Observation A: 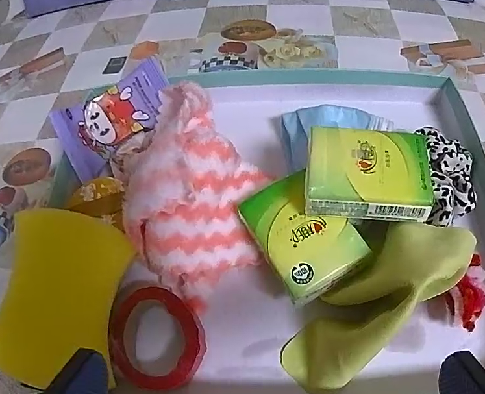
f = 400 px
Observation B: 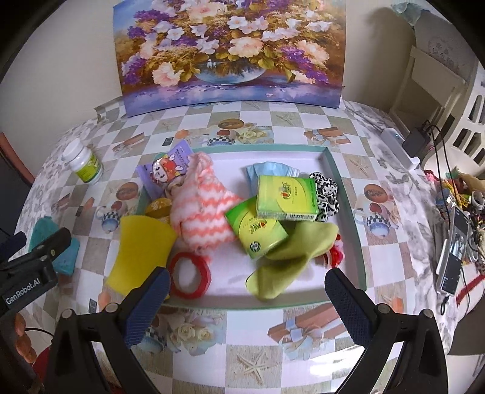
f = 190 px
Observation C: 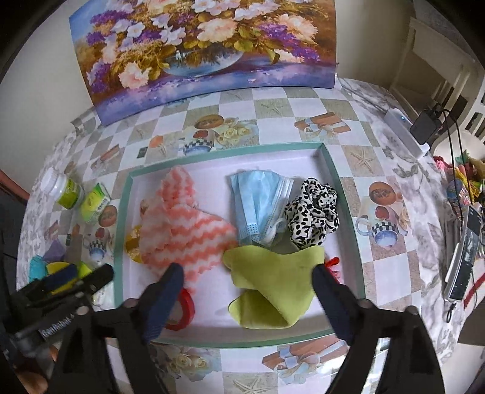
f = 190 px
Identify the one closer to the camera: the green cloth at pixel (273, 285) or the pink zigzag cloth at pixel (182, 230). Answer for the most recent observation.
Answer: green cloth
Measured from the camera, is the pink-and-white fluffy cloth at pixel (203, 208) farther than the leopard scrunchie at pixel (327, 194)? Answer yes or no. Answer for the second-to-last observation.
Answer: no
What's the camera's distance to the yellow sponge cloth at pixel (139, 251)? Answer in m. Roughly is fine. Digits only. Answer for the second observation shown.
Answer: 0.18
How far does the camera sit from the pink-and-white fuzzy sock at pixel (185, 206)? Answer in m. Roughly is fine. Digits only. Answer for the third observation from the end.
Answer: 0.21
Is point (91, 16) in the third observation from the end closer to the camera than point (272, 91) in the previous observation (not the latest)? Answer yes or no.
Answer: no
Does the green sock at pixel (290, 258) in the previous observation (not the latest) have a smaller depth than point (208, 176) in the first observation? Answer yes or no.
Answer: yes
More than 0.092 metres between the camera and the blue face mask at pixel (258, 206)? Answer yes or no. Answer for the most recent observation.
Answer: yes
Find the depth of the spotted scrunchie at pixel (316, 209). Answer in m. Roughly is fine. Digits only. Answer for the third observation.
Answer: 0.19
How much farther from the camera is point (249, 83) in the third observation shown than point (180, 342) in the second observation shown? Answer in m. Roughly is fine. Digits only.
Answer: 0.14
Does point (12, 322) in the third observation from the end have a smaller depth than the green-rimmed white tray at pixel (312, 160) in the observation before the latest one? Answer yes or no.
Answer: yes
